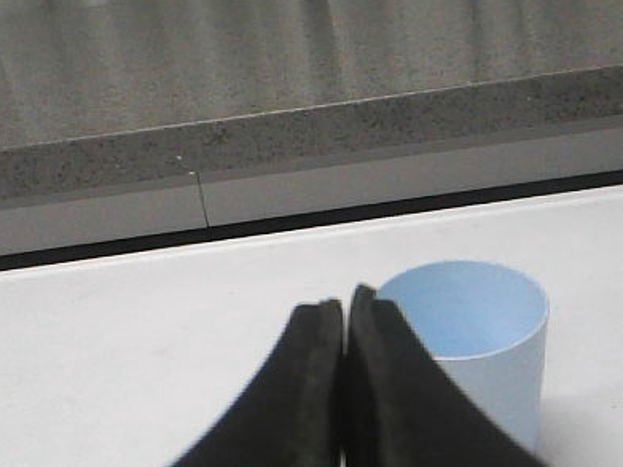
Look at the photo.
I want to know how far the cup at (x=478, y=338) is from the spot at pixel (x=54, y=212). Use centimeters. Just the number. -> 35.8
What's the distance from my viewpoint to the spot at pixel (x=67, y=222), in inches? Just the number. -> 23.6
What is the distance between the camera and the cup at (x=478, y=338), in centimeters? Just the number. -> 37.2
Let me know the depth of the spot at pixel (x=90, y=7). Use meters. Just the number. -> 1.110
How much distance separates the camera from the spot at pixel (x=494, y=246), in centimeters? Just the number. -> 53.0
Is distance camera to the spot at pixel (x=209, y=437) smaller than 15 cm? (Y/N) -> Y
